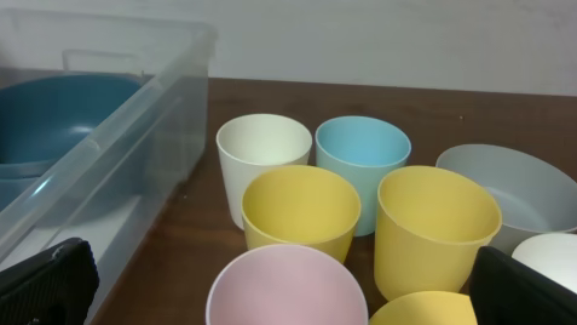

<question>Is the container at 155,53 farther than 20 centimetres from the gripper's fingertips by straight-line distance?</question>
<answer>yep</answer>
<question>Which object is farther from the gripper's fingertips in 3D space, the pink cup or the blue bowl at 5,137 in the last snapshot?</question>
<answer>the blue bowl</answer>
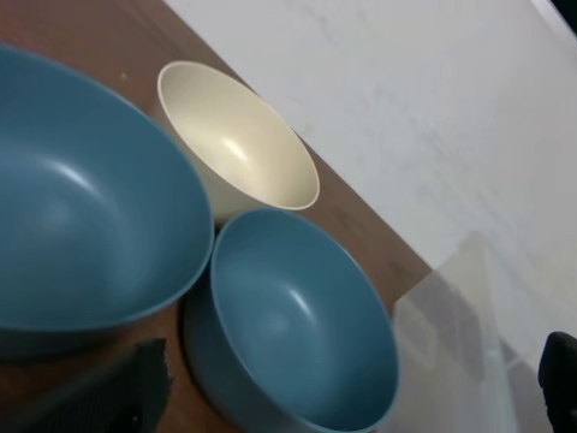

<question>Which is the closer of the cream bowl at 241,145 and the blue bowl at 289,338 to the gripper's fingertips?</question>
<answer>the blue bowl</answer>
